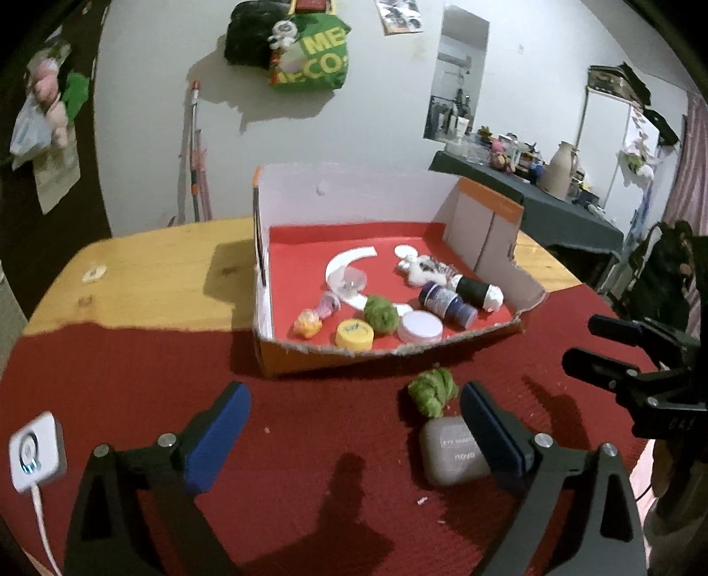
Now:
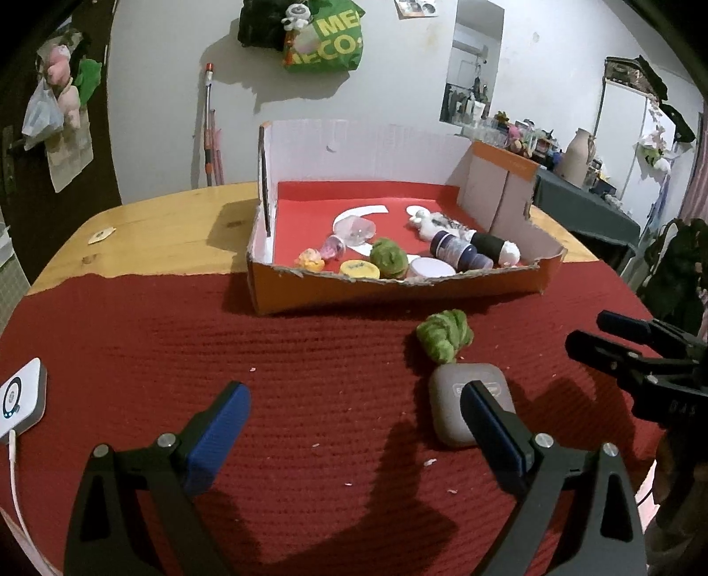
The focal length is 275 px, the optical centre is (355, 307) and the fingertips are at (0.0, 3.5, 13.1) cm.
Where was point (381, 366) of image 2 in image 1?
[379, 421]
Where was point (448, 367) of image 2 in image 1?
[436, 421]
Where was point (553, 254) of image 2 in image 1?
[534, 299]
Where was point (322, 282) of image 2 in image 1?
[325, 357]
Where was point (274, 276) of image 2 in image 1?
[281, 352]
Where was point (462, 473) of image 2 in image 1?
[450, 507]
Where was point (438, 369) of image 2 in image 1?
[428, 423]
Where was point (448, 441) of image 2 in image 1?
[437, 484]
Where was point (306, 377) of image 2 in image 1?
[313, 437]
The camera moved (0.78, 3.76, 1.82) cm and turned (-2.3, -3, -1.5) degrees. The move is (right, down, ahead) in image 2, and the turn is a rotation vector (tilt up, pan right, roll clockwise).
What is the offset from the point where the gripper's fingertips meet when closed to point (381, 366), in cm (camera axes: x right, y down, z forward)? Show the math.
Same point in image 1: (379, 421)
Lens distortion: too large to triangulate
Depth ≈ 16.6 cm
Right of the camera = (x − centre x) × depth ÷ focal length = (381 − 355) × 16.6 ÷ 275 = 1.6 cm
Down from the camera = (y − centre y) × depth ÷ focal length = (366 − 307) × 16.6 ÷ 275 = 3.6 cm
Offset = (right, down, depth) − fingertips = (1.6, 3.6, 16.6) − (0.0, 3.5, 13.1) = (1.6, 0.1, 3.5) cm
Between the fingers? no
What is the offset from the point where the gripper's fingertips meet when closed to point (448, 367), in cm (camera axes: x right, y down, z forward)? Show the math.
Same point in image 1: (436, 421)
Lens distortion: too large to triangulate
Depth ≈ 14.7 cm
Right of the camera ≈ 5.2 cm
Down from the camera ≈ 3.4 cm
Offset = (right, down, depth) − fingertips = (5.2, 3.4, 14.7) − (0.0, 3.5, 13.1) = (5.2, -0.1, 1.6) cm
Between the fingers? no
